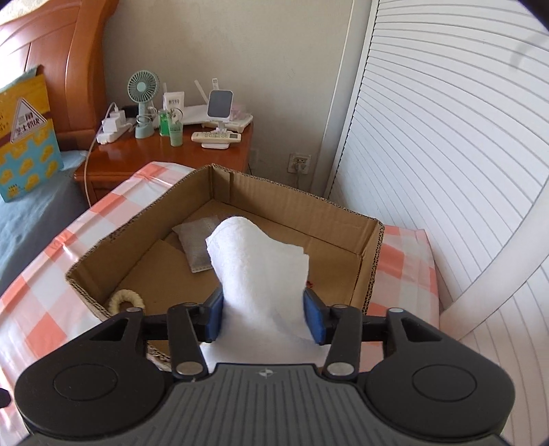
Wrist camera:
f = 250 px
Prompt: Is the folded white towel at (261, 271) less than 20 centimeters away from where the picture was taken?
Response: Yes.

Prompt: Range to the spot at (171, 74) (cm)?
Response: 72.4 centimeters from the camera.

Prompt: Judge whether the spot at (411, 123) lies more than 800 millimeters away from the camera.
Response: No.

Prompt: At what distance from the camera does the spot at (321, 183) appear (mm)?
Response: Maybe 1032 millimeters.

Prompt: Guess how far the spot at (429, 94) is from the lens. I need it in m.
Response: Roughly 0.363 meters from the viewpoint.

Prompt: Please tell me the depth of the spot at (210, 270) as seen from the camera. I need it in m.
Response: It's roughly 0.286 meters from the lens.

